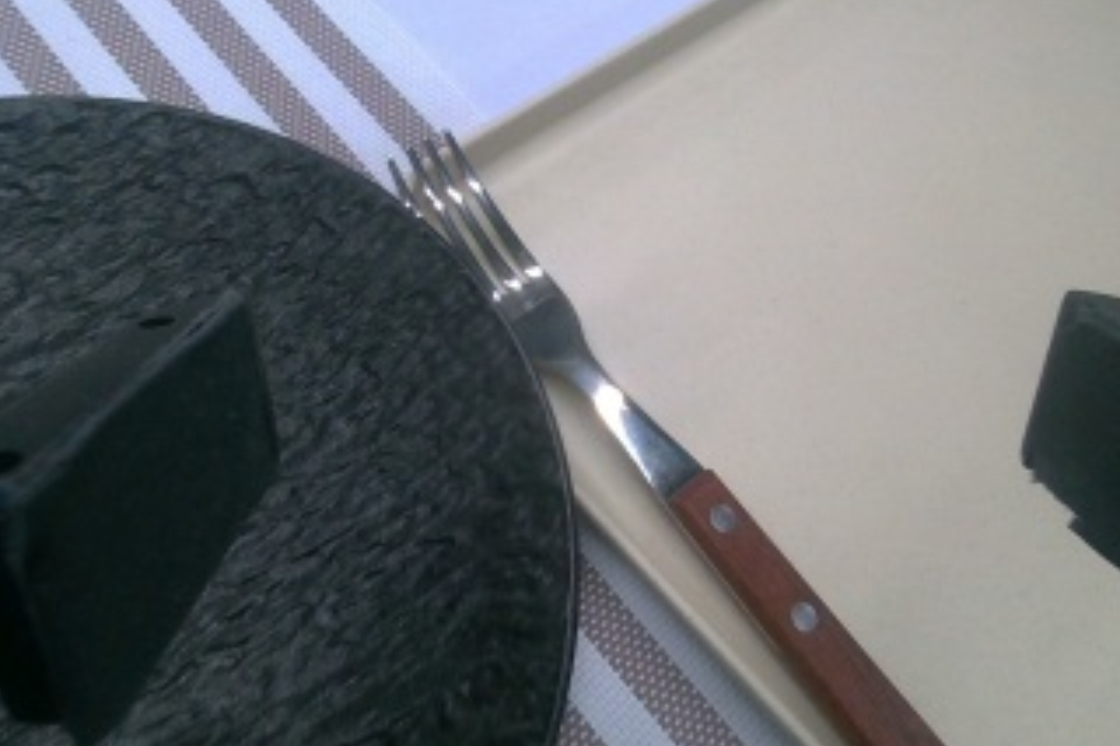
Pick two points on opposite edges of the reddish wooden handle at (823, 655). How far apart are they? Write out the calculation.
Actual size ≈ 1.4 cm
Edge pixels: (798, 676), (849, 634)
Apparent size = √((849 - 798)² + (676 - 634)²) = 66 px
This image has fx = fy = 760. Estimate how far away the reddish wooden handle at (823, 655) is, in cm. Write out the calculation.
Distance = focal length × actual size / apparent size = 760 × 1.4 / 66 = 16.1 cm
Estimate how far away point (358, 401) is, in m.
0.16
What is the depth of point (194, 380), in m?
0.07
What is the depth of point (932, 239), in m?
0.23
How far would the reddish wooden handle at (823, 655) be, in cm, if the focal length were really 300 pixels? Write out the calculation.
Distance = focal length × actual size / apparent size = 300 × 1.4 / 66 = 6.4 cm
